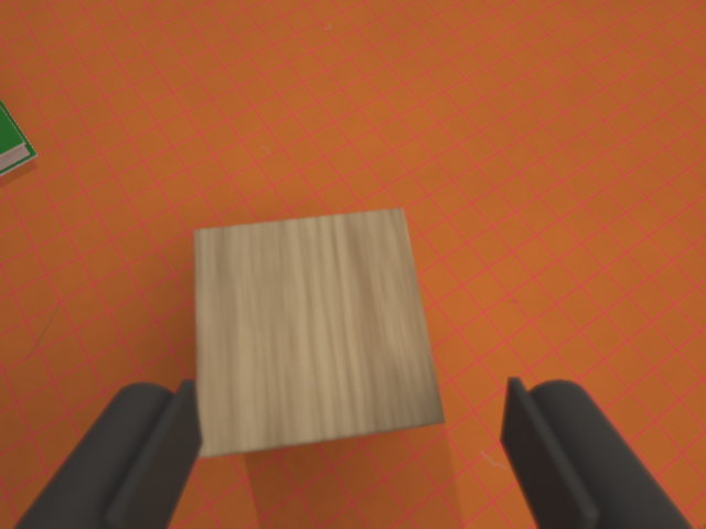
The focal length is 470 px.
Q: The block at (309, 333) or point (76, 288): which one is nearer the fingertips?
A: the block at (309, 333)
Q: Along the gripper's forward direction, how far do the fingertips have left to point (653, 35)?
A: 0.170 meters
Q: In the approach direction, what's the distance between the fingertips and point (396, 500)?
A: 0.039 meters
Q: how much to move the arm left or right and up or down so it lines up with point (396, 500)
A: right by 0.014 meters / down by 0.064 meters
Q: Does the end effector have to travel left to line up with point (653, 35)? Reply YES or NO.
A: NO
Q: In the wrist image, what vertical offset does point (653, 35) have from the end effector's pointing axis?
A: up by 0.080 meters
